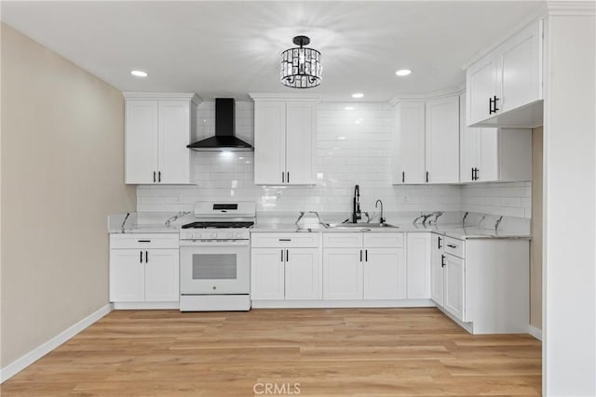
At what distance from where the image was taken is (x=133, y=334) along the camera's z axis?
3.48m

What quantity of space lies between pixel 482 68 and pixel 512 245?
1.65 meters

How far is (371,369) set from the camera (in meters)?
2.76

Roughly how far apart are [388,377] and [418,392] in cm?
24

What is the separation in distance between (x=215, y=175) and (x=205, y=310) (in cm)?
168

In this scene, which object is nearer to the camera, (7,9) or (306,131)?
(7,9)

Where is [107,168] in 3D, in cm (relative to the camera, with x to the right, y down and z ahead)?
(-210, -33, 404)

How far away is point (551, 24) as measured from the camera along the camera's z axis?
2336 millimetres

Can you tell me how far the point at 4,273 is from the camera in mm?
2596

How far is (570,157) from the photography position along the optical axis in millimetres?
2314

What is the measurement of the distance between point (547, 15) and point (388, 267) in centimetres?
276

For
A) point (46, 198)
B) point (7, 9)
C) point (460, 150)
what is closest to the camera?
point (7, 9)

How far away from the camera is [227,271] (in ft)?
13.5

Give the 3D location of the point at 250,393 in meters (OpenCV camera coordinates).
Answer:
(-0.32, 1.30, 2.44)

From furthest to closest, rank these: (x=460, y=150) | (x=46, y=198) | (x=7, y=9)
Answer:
(x=460, y=150) → (x=46, y=198) → (x=7, y=9)

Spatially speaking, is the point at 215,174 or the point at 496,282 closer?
the point at 496,282

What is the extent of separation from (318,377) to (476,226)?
2.83 m

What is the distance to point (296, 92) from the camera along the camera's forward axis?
4.34 m

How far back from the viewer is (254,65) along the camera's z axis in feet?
11.3

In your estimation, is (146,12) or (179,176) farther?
(179,176)

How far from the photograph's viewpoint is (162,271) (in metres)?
4.16

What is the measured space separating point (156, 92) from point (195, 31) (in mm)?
1857

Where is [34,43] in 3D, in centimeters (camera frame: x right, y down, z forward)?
(-209, -124, 291)
